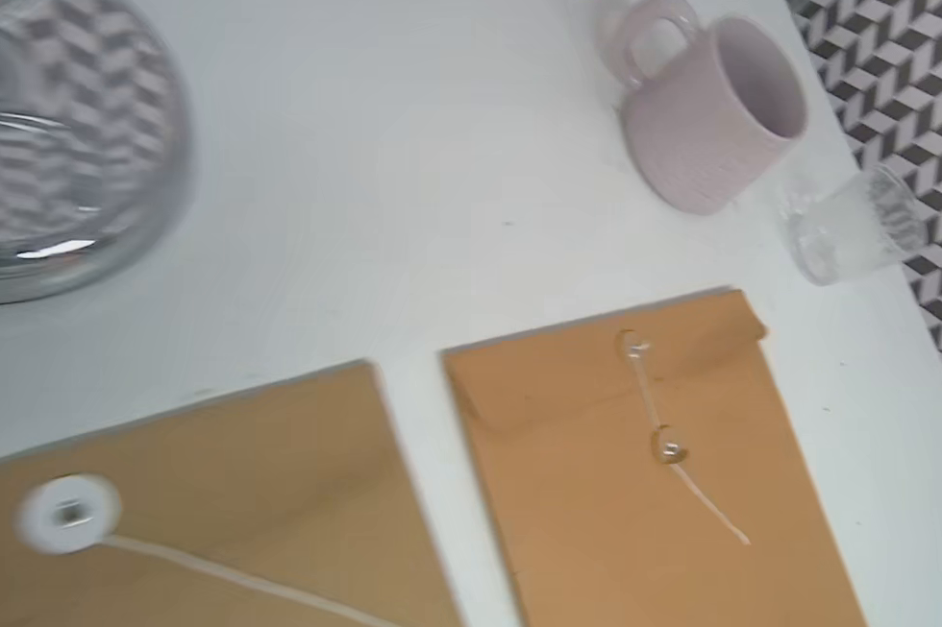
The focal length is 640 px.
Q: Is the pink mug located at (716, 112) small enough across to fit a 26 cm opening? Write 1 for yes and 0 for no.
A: 1
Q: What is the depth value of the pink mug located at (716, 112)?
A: About 39.6 cm.
